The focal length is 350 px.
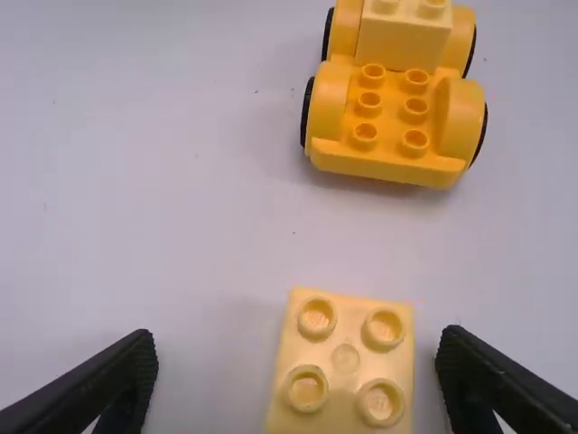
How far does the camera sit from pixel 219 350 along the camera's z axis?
0.335 ft

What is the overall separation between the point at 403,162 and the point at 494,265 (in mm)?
46

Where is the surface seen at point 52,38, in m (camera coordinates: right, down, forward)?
(-0.126, -0.094, 0.181)

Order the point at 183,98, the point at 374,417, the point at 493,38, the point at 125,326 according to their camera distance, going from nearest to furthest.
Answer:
1. the point at 374,417
2. the point at 125,326
3. the point at 183,98
4. the point at 493,38

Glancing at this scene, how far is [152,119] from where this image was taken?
0.494 ft

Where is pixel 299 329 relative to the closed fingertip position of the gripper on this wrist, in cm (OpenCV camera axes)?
(0.0, -0.9, -1.2)

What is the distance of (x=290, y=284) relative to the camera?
0.113 meters

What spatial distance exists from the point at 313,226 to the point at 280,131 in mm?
48

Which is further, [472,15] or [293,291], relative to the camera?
[472,15]

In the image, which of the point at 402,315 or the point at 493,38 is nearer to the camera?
the point at 402,315

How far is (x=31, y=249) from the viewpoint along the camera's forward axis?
119mm

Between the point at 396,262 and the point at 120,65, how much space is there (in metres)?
0.158

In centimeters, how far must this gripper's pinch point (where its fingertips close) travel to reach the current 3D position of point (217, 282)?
3.5

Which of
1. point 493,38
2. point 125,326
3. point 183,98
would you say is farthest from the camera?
point 493,38

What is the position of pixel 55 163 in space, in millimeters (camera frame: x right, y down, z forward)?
(-95, -23, 138)

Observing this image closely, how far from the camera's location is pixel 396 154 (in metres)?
0.114

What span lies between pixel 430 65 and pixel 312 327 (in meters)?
0.108

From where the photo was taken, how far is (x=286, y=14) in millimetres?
194

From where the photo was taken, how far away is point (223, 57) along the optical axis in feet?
0.569

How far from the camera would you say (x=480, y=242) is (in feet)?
0.397

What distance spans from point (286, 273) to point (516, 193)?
0.301 ft

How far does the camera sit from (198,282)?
11.3cm

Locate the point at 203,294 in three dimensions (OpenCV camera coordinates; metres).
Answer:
(-0.029, 0.023, 0.111)

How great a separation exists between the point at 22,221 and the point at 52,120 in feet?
0.168

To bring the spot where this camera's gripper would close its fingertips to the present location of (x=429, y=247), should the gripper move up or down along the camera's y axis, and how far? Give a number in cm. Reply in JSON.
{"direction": "up", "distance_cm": 2.5}

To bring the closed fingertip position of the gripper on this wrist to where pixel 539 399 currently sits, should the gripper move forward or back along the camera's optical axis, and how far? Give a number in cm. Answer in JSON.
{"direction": "back", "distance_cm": 3.6}
